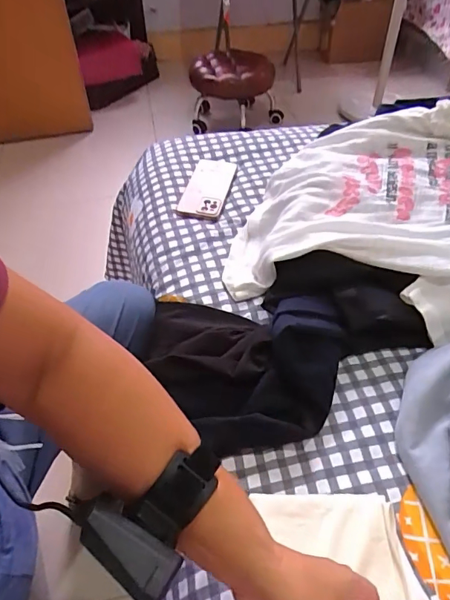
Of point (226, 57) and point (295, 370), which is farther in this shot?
point (226, 57)

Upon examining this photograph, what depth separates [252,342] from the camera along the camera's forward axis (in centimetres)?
52.4

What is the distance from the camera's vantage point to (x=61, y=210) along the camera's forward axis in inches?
66.60

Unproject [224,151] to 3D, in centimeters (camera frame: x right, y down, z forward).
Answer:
(-0.1, -28.2, 87.0)

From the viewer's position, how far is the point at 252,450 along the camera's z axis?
1.563 ft

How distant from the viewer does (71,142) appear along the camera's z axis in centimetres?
186.3

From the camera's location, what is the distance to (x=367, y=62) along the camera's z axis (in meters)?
2.360

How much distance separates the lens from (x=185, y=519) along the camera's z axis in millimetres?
296

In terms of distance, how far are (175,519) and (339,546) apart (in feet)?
0.610

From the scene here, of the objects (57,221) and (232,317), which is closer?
(232,317)

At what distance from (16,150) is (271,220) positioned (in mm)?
1515

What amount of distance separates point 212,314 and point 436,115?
18.48 inches

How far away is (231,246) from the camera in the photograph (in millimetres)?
696

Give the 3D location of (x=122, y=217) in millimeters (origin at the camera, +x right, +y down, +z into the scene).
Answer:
(-220, -176, 980)

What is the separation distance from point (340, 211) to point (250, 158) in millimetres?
278

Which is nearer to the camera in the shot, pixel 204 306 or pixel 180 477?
pixel 180 477

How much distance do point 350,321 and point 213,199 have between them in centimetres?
34.4

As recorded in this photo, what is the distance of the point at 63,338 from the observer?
12.03 inches

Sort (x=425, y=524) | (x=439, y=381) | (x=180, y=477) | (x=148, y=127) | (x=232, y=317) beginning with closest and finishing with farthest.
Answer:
(x=180, y=477) → (x=425, y=524) → (x=439, y=381) → (x=232, y=317) → (x=148, y=127)

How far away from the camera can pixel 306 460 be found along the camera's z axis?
47.1 cm

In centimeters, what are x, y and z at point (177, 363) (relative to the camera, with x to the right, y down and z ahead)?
(-5.2, 7.1, 50.0)

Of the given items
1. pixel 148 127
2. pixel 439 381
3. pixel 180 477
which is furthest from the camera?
pixel 148 127
